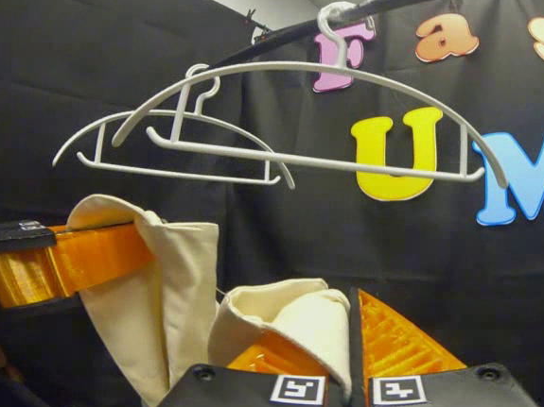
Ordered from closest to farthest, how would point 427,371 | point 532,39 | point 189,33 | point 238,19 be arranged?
point 427,371, point 532,39, point 189,33, point 238,19

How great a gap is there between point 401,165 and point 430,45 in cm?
49.3

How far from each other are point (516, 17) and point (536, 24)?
8.1 cm

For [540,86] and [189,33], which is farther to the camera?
[189,33]

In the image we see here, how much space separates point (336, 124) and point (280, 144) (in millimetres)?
232

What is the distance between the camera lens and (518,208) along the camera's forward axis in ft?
1.912

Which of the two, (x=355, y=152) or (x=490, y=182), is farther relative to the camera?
(x=355, y=152)

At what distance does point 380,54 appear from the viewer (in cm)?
88.7

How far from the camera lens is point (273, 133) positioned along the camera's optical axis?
111.8cm

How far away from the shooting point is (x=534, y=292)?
1.740ft

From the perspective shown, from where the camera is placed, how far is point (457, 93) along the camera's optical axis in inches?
28.07

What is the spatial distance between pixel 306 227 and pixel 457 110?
618 mm

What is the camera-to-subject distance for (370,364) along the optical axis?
0.087 meters

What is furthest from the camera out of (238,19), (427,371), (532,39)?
(238,19)

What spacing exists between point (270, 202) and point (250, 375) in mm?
978

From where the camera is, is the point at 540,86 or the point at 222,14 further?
the point at 222,14

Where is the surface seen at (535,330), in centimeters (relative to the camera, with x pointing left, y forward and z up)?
(-64.3, 50.7, -43.0)

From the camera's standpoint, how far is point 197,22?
1.041 meters

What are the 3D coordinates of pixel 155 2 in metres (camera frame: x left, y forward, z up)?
(0.534, 0.897, 0.853)

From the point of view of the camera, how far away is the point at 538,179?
554mm

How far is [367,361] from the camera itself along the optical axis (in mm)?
89

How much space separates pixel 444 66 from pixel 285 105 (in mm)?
614

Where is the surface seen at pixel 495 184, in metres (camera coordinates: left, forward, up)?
(-0.569, 0.626, 0.039)
